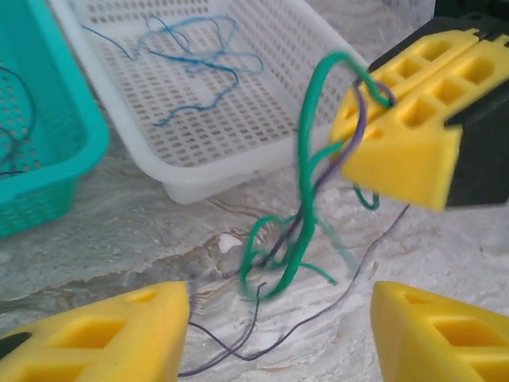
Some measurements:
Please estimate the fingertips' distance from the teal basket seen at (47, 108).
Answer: ~31 cm.
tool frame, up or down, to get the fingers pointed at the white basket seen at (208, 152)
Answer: Down.
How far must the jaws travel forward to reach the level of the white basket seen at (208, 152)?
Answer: ~27 cm.
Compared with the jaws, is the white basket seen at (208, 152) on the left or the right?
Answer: Left.
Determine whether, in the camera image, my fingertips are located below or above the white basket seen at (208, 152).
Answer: Below.
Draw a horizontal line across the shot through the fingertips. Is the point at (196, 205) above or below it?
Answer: Above.
